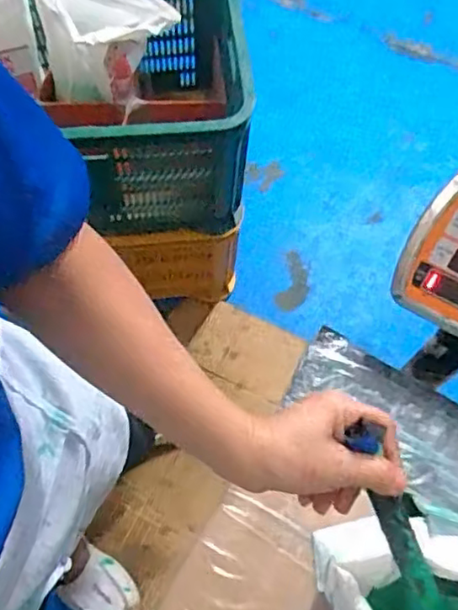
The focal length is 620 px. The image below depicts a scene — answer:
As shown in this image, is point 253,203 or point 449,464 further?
point 253,203

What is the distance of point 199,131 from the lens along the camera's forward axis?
80.6cm

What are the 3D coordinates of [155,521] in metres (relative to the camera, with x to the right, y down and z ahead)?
(-0.138, 0.401, 1.170)

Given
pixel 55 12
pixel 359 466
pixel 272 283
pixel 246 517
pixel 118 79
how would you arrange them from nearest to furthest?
pixel 359 466, pixel 246 517, pixel 55 12, pixel 118 79, pixel 272 283

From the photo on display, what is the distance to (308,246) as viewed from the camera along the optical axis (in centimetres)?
141.4

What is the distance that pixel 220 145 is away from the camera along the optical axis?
835mm

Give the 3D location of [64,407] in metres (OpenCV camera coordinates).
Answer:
(-0.150, 0.093, 0.561)

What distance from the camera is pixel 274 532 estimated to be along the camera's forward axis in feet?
2.282

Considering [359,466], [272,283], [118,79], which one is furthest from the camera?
[272,283]

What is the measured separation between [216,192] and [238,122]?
16.4 cm

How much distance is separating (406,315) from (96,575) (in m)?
0.806

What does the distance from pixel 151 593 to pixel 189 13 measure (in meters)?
1.011

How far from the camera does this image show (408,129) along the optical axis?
1587 millimetres

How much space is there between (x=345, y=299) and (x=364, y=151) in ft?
1.393

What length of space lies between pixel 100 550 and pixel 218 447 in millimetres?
830

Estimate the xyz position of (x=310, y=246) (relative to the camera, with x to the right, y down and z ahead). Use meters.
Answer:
(0.185, -0.134, 1.414)

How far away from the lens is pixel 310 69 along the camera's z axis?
159.4 centimetres

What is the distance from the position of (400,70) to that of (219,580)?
1393mm

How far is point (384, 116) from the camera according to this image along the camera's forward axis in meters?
1.590

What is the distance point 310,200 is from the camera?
146.3cm

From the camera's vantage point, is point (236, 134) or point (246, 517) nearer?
point (246, 517)

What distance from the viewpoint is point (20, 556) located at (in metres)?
0.519

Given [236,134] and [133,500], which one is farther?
[133,500]
